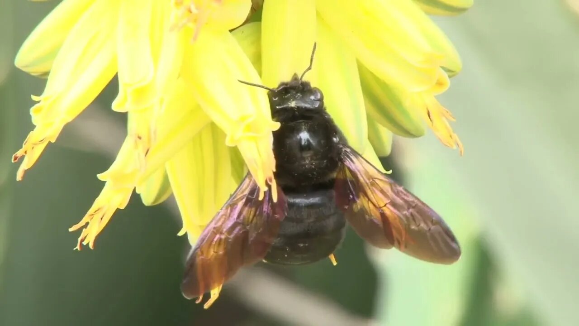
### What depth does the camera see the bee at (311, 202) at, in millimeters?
125

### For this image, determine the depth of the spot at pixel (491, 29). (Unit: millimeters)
124

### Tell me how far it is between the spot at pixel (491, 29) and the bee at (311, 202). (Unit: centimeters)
3.2

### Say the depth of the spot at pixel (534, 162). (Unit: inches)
5.1

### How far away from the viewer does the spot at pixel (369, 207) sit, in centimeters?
12.8

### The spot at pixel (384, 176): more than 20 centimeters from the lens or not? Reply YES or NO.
NO

